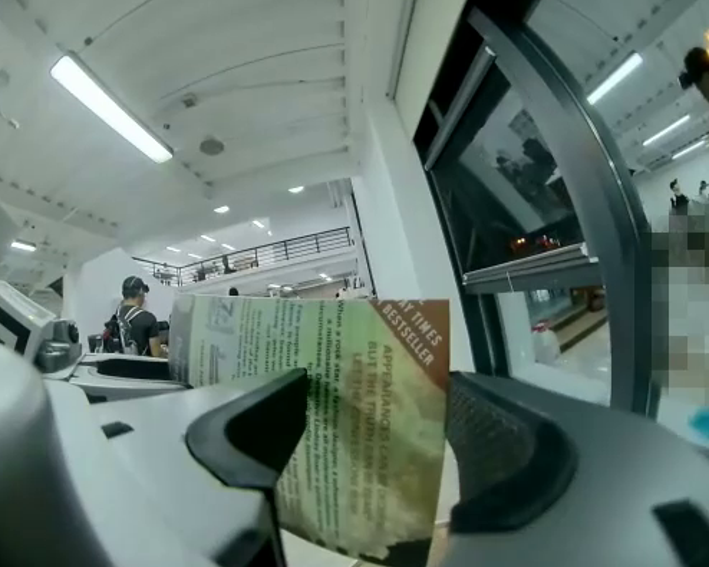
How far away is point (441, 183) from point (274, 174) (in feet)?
6.759

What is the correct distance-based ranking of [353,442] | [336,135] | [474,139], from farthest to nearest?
[336,135] → [474,139] → [353,442]

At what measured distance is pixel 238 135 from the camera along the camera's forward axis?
168.4 centimetres

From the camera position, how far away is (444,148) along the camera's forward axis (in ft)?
3.256

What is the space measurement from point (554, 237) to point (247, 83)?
210.6 centimetres

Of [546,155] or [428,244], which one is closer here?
[546,155]

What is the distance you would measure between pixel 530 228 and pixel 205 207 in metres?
3.296

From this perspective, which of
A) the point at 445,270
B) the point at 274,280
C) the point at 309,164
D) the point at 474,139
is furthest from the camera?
the point at 274,280

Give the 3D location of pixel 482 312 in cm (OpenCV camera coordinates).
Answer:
(76.4, 18.1, 115.8)

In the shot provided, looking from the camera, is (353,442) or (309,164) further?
(309,164)

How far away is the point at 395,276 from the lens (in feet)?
5.836

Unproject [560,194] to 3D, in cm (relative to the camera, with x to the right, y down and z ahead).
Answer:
(62.0, -26.4, 45.3)

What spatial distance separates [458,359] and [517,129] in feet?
3.906

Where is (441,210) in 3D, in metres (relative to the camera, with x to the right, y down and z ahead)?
(0.526, -0.446, 1.202)

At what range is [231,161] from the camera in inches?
79.69

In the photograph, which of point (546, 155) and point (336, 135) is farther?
point (336, 135)

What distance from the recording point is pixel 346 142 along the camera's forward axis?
7.161ft

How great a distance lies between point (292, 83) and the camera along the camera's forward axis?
1284 millimetres

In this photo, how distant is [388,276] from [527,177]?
1616 millimetres

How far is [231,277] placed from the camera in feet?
24.743

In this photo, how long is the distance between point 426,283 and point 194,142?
2.385 meters

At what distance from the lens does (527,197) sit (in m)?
0.599

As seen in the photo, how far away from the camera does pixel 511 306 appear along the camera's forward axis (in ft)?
3.729
